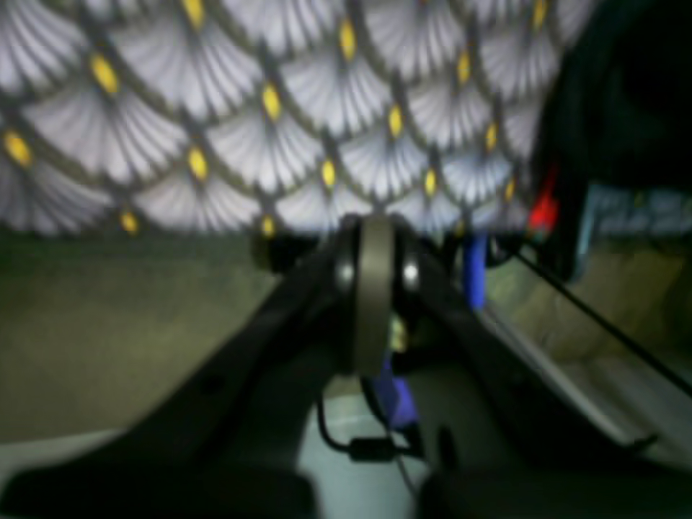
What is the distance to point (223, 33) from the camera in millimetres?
98

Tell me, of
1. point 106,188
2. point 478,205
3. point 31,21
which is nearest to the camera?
point 31,21

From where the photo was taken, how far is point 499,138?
0.132 metres

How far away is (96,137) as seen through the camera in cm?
10.2

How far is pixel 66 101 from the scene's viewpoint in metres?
0.097

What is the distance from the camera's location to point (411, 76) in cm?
11.6

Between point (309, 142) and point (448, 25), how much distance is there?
0.170 feet

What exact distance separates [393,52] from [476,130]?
38 millimetres

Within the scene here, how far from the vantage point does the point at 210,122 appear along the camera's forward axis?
106mm

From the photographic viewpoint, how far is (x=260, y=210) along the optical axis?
0.121 m

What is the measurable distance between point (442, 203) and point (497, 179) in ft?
0.073

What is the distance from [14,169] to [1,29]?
1.24 inches

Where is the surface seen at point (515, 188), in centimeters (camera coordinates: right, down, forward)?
(6.4, -2.7, 14.4)

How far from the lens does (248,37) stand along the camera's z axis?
3.92 inches

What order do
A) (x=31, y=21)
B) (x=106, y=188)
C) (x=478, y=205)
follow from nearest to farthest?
(x=31, y=21)
(x=106, y=188)
(x=478, y=205)

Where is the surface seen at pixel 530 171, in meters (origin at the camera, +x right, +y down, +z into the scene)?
(0.069, -0.033, 0.142)

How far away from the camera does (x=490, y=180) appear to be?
0.140 meters

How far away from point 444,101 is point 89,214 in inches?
4.27

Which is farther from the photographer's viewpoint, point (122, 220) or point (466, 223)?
point (466, 223)

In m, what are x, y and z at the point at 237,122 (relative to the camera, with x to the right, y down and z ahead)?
(-0.029, -0.037, 0.108)

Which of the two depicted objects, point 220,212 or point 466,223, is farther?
point 466,223

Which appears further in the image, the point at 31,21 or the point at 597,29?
the point at 597,29
